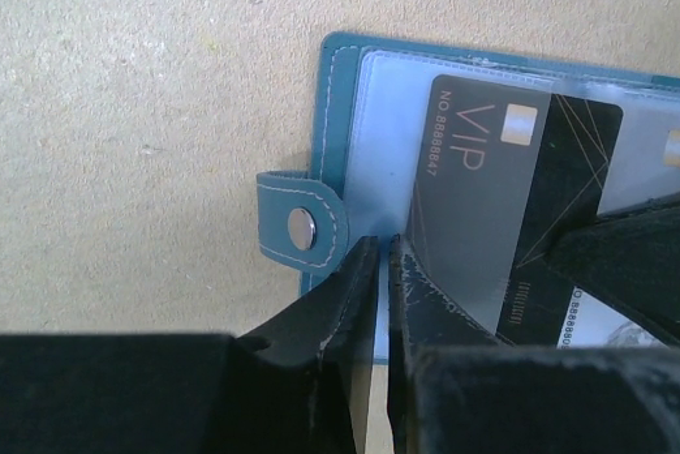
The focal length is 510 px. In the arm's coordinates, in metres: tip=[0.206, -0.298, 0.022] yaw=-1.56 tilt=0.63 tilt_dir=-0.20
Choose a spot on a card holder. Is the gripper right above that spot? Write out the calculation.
Card holder: pixel (357, 120)
Going straight down, the gripper lands at: (380, 234)
Gap right in the picture ≈ -0.006 m
Gap up in the picture ≈ 0.036 m
Picture right, in the arm's axes = (cos(yaw), sin(yaw)) = (cos(-1.56), sin(-1.56)) = (0.011, -1.000)
Picture up, in the arm's axes = (-sin(yaw), cos(yaw)) = (1.000, 0.011)
Move = gap right · picture right + gap up · picture up = -0.006 · (0.011, -1.000) + 0.036 · (1.000, 0.011) = (0.036, 0.006) m
Goal = tip + move = (0.206, -0.298) + (0.036, 0.006) = (0.242, -0.292) m
Distance to move = √(0.036² + 0.006²) = 0.036 m
Lined up (within 0.02 m)? 0.036 ≥ 0.02, so no
